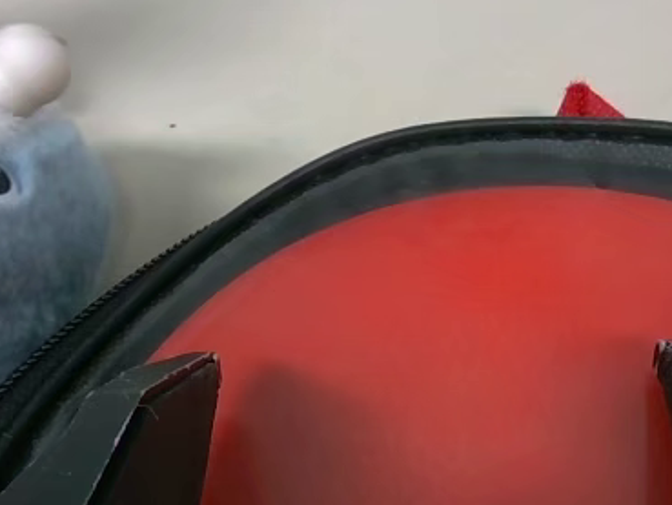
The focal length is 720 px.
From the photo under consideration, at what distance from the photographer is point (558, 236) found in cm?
12.4

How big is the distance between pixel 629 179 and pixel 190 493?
0.093m

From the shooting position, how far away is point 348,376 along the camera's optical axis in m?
0.109

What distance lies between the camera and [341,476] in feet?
0.324

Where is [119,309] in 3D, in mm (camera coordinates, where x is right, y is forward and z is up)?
(-34, 115, -9)

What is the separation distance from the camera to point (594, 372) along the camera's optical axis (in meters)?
0.106

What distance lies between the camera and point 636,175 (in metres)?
0.130

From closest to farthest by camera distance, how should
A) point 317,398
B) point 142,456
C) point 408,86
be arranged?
point 142,456 < point 317,398 < point 408,86

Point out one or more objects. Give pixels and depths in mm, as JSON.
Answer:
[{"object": "paddle", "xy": [509, 403], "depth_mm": 103}]

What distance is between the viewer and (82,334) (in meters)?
0.111

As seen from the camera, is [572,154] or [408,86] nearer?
[572,154]

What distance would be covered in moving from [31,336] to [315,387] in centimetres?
5.7

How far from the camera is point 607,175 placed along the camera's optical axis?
0.432 feet

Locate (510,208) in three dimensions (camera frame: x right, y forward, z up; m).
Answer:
(0.031, 0.129, 0.008)

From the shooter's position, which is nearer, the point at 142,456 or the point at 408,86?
the point at 142,456

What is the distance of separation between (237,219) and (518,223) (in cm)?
4.9

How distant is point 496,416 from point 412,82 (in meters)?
0.102

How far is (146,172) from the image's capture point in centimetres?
17.2
